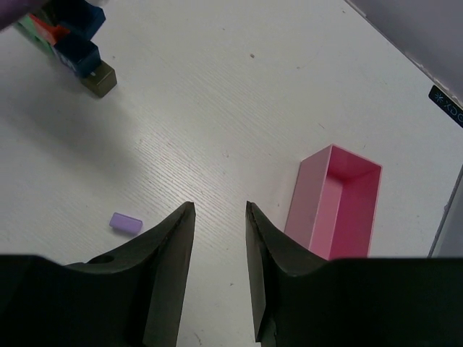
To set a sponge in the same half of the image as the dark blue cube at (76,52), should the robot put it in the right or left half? left
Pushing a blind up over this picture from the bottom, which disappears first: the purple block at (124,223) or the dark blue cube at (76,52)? the purple block
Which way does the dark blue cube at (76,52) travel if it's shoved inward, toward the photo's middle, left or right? right
